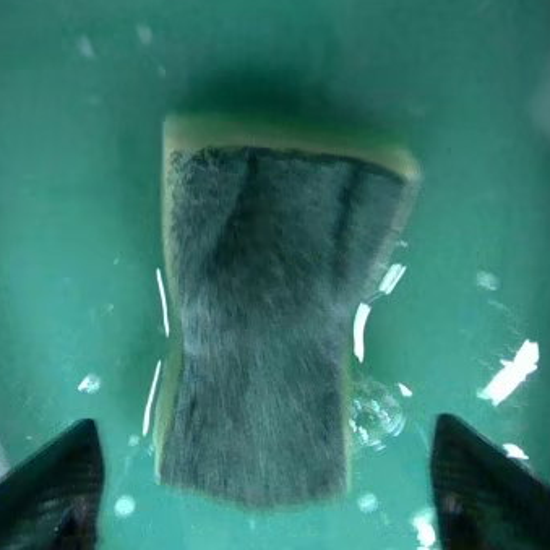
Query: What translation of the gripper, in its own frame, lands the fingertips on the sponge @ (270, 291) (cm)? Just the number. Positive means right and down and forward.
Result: 0.1, -1.5, 3.0
